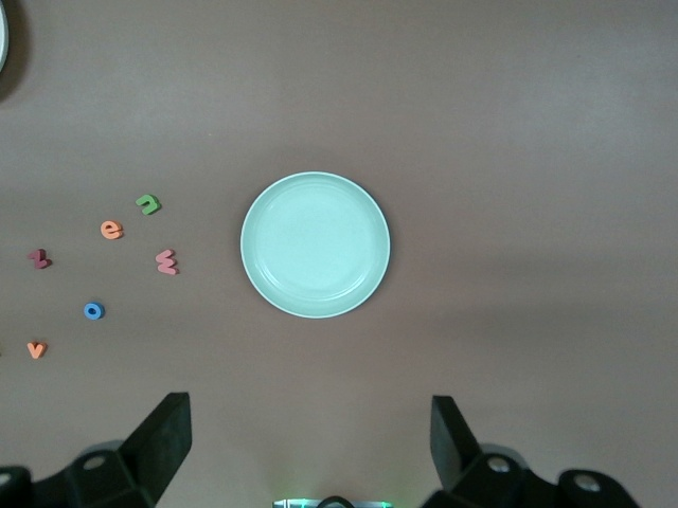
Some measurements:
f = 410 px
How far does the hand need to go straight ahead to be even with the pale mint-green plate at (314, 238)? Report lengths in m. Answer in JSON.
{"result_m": 0.40}

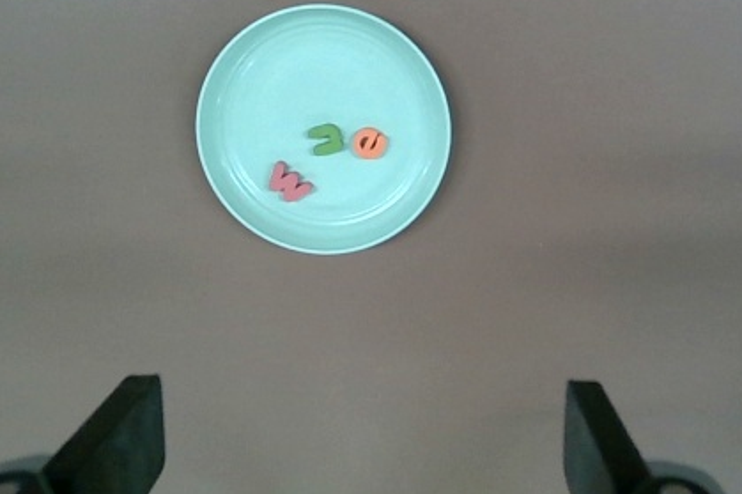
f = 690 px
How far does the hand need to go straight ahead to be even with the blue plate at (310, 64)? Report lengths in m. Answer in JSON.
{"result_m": 0.39}

